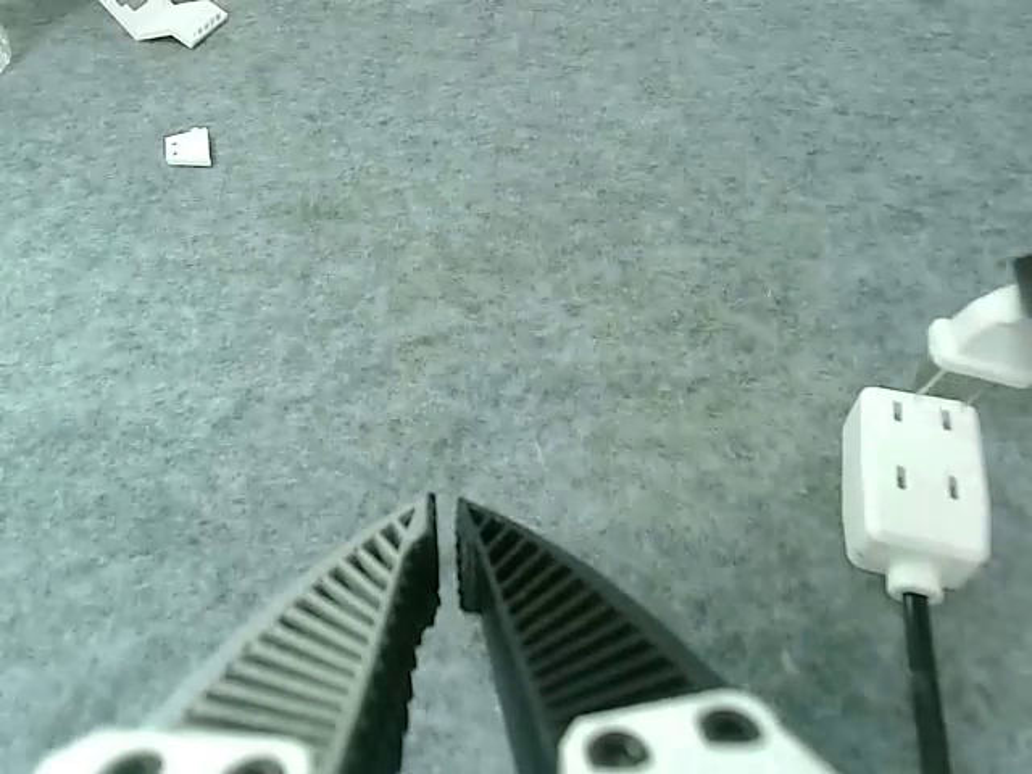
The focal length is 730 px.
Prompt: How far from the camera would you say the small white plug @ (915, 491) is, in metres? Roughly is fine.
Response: Roughly 0.18 m.

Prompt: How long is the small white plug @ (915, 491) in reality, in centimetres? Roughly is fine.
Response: It's 5 cm long.

